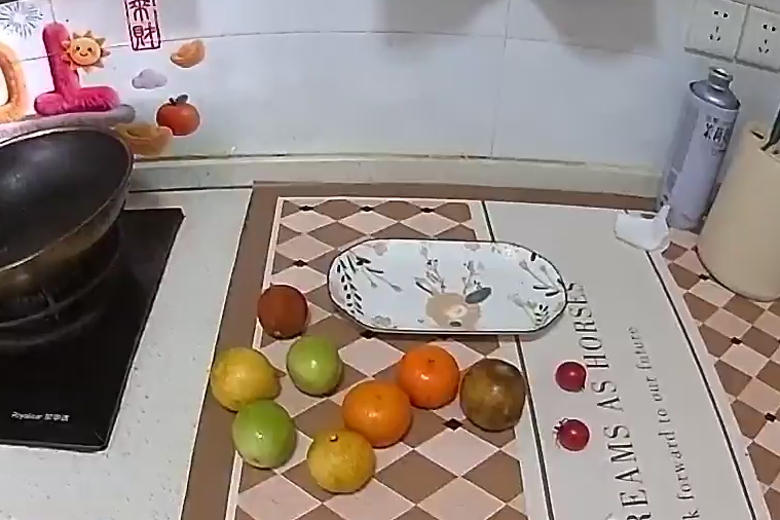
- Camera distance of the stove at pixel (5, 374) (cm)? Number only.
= 67.4
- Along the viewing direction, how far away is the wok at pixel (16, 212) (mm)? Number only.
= 772
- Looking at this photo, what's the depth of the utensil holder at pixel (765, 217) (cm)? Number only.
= 64.3
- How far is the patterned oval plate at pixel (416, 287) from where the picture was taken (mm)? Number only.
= 741
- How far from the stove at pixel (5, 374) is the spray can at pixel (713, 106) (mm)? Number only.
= 969
